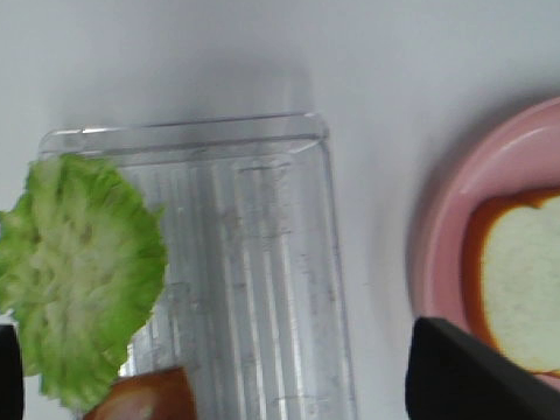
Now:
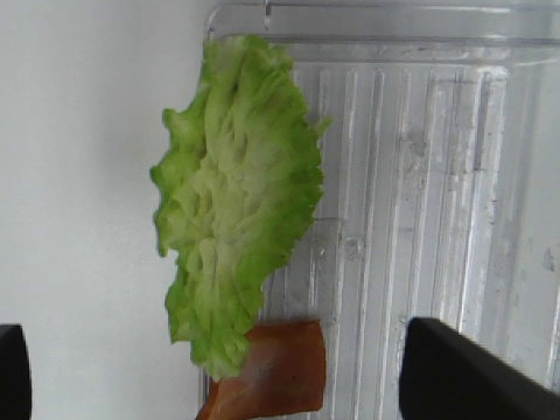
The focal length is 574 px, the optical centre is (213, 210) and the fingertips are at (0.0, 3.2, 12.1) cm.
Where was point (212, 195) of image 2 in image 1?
[54, 269]
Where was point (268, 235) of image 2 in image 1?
[126, 300]
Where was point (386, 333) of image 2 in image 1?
[238, 371]
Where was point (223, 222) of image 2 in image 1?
[74, 291]
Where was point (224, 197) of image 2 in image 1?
[71, 272]
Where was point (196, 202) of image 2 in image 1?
[36, 275]
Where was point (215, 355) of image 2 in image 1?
[69, 395]
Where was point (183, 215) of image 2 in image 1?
[22, 285]
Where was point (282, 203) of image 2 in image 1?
[134, 274]
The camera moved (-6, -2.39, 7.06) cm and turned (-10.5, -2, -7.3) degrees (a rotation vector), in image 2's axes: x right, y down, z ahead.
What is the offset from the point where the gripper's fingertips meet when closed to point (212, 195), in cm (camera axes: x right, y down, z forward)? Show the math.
Match in image 1: (54, 269)
Lens distortion: small
With the camera's turn undone = (54, 269) rotated by (10.5, 2, 7.3) degrees = (76, 144)
Disparity in x = 76 - 212 = -136 px
Pixels from centre = 76 - 213 = -137 px
Depth = (focal length * move right - pixels from centre * move ahead) / disparity = (574 * (-6) - (-137) * 7.06) / (-136) = (-3444 - (-967.22)) / (-136) = -2476.78 / (-136) = 18.2 cm
Right of the camera = (x - centre x) * depth / focal length = (212 - 213) * 18.2 / 574 = 0.0 cm
Down from the camera = (y - centre y) * depth / focal length = (195 - 210) * 18.2 / 574 = -0.5 cm
Offset = (right, down, depth) - fingertips = (0.0, -0.5, 18.2) - (0.0, 3.2, 12.1) = (0.0, -3.7, 6.1) cm
Would closing now pinch that exact spot? no
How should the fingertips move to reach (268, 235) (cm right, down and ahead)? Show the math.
Match in image 1: (126, 300)
Lens distortion: small
With the camera's turn undone = (126, 300) rotated by (10.5, 2, 7.3) degrees = (143, 184)
Disparity in x = 143 - 268 = -125 px
Pixels from centre = 143 - 213 = -70 px
Depth = (focal length * move right - pixels from centre * move ahead) / disparity = (574 * (-6) - (-70) * 7.06) / (-125) = (-3444 - (-494.2)) / (-125) = -2949.8 / (-125) = 23.6 cm
Right of the camera = (x - centre x) * depth / focal length = (268 - 213) * 23.6 / 574 = 2.3 cm
Down from the camera = (y - centre y) * depth / focal length = (235 - 210) * 23.6 / 574 = 1.0 cm
Offset = (right, down, depth) - fingertips = (2.3, 1.0, 23.6) - (0.0, 3.2, 12.1) = (2.3, -2.2, 11.5) cm
Would closing now pinch that exact spot? no
